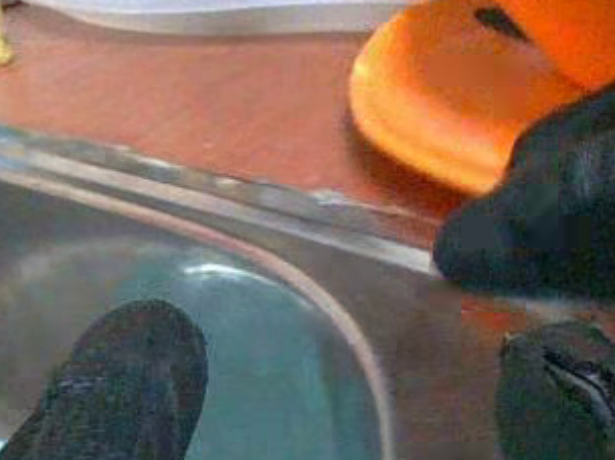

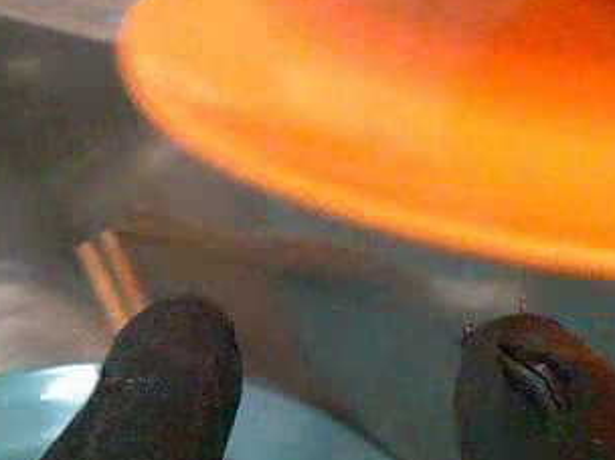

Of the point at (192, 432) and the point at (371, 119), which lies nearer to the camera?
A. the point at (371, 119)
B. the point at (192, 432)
B
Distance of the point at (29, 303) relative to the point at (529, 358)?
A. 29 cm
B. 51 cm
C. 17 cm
A
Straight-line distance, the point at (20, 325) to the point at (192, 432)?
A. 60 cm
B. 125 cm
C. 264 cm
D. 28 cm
D
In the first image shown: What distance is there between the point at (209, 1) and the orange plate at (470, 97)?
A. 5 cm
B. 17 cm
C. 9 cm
B
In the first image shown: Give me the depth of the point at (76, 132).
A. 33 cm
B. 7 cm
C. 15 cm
A
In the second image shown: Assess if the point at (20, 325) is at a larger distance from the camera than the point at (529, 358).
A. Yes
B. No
A
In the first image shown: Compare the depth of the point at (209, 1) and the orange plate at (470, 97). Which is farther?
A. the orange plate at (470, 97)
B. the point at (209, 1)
B
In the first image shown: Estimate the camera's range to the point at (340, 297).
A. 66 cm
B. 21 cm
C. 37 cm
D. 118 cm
B
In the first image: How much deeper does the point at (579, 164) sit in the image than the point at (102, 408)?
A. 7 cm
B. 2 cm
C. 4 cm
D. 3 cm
A
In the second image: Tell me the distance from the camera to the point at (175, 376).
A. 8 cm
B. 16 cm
A
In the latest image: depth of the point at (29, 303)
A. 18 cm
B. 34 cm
B
